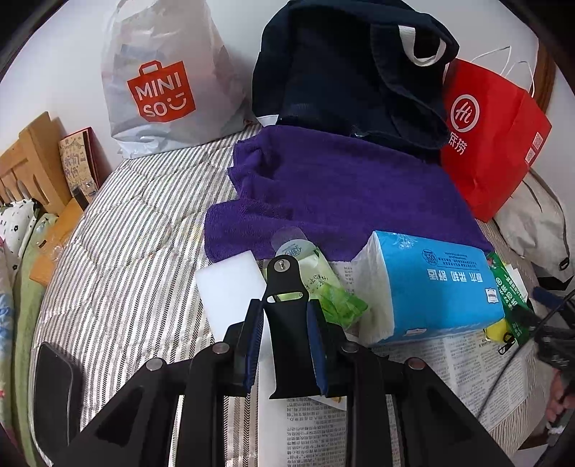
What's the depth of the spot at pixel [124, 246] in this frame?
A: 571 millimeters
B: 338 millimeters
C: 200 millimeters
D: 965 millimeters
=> C
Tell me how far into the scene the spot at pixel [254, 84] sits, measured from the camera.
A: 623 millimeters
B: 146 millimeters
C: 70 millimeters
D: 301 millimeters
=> D
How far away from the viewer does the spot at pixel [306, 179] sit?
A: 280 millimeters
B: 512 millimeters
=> A
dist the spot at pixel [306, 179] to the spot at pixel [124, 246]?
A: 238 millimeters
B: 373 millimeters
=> A
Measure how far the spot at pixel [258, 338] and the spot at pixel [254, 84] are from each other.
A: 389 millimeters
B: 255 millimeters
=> A
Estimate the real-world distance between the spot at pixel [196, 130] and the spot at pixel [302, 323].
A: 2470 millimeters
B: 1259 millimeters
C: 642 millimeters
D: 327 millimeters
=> D
